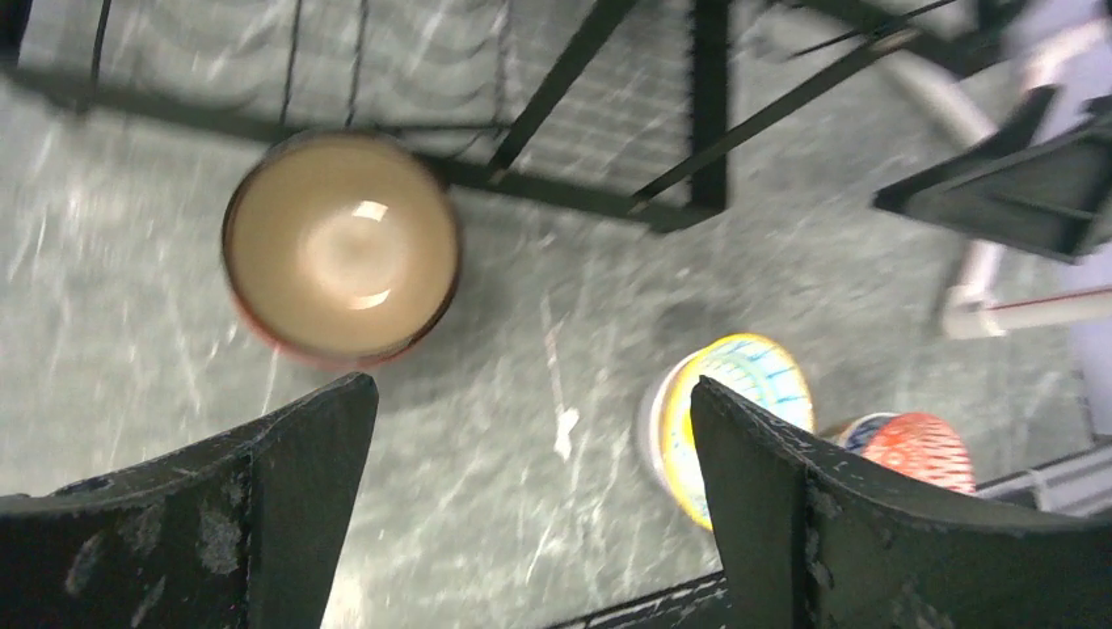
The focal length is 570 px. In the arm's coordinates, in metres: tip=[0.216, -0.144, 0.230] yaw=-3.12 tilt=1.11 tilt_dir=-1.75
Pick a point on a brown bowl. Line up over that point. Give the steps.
Brown bowl: pixel (341, 226)
Going straight down, the gripper lands at: (407, 404)
Offset right in the picture ~ -0.048 m
Offset up in the picture ~ 0.094 m
Picture right, in the arm's axes = (cos(yaw), sin(yaw)) = (cos(-3.12), sin(-3.12)) = (-1.000, -0.022)
Picture up, in the arm's axes = (-sin(yaw), cos(yaw)) = (0.022, -1.000)
Move = offset right * picture right + offset up * picture up = -0.048 * (-1.000, -0.022) + 0.094 * (0.022, -1.000) = (0.050, -0.093) m
Goal = tip + move = (0.216, -0.144) + (0.050, -0.093) = (0.266, -0.237) m
Distance to move = sqrt(0.050**2 + (-0.093)**2) = 0.106 m
Lined up before the move (within 0.02 m)? 0.106 >= 0.02, so no
